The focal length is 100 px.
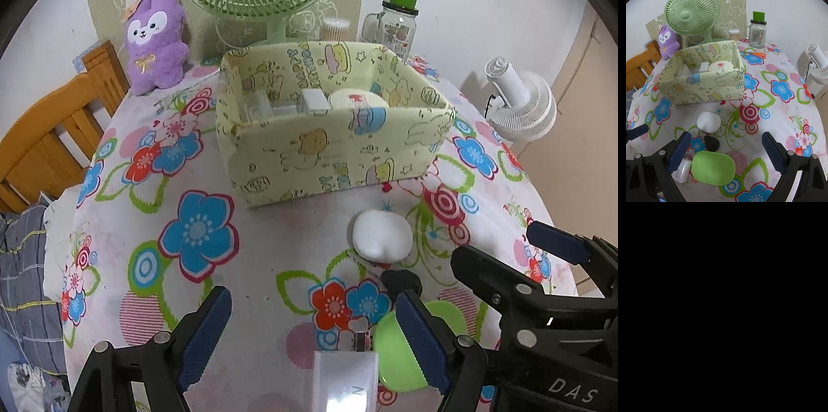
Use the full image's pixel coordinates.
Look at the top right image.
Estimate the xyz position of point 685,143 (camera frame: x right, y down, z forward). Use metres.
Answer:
(-0.046, 0.046, 0.091)

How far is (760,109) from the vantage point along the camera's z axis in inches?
8.77

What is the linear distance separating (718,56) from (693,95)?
154mm

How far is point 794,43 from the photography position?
45.4cm

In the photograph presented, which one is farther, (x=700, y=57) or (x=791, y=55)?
(x=791, y=55)

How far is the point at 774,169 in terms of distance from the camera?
0.471ft

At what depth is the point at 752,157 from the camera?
166 millimetres

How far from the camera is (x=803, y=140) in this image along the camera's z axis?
0.542 ft

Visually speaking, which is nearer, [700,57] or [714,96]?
[714,96]

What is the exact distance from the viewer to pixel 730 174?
0.146 metres

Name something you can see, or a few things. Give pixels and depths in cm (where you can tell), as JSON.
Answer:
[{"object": "green fan", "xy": [691, 15]}, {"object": "round cream tin", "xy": [720, 66], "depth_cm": 26.5}, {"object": "yellow patterned box", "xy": [702, 88], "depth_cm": 19.3}, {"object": "white charger block", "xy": [681, 173], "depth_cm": 13.5}, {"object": "white fan", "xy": [823, 66]}, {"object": "green oval case", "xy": [714, 167], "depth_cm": 15.5}]

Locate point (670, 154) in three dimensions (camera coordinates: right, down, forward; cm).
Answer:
(-4.9, 4.6, 6.2)

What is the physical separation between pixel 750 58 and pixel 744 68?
21.5 cm

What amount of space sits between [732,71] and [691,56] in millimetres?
189

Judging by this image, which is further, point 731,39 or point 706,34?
point 731,39

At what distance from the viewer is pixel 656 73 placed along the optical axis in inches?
15.01

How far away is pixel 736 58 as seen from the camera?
0.200 metres

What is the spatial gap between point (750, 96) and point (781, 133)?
0.407 ft
